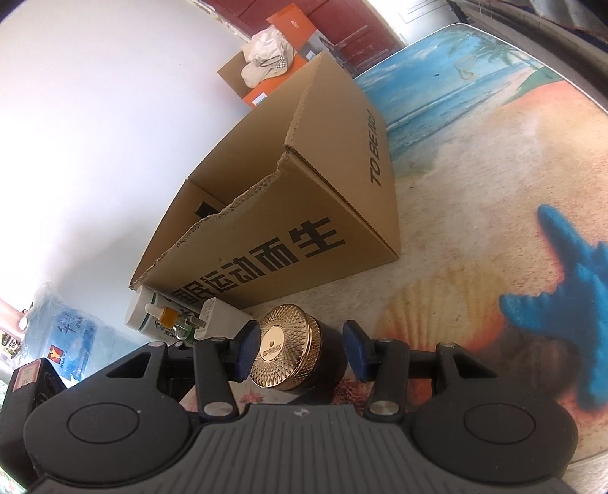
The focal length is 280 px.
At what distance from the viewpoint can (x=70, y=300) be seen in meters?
0.641

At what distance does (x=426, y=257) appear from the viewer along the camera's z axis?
0.566 ft

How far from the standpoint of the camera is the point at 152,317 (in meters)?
0.262

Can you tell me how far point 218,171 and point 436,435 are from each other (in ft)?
1.408

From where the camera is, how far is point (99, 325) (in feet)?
1.813

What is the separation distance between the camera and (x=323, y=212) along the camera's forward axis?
0.506 ft

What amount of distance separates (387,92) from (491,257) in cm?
29.9

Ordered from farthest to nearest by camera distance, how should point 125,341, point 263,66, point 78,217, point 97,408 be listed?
point 263,66 > point 78,217 > point 125,341 > point 97,408

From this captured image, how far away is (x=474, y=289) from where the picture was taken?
137 millimetres

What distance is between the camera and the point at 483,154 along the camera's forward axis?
172 millimetres

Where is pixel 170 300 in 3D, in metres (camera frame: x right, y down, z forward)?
(-0.146, 0.046, 0.292)

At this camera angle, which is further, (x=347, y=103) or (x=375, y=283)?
(x=347, y=103)

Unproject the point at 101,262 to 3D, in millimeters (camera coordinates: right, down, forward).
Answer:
(-636, 10, 742)

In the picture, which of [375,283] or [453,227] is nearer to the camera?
[453,227]

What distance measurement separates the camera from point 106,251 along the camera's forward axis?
0.763m

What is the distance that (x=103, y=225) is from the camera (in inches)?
30.15

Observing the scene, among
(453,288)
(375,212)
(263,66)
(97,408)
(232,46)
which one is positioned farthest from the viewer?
(232,46)

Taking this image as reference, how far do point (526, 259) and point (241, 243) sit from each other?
0.179 metres

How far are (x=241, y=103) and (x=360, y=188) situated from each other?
4.871ft

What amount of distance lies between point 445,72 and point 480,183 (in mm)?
205

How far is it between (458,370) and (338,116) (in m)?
0.182

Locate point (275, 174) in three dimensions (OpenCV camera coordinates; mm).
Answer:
(-13, -41, 135)

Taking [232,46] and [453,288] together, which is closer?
[453,288]
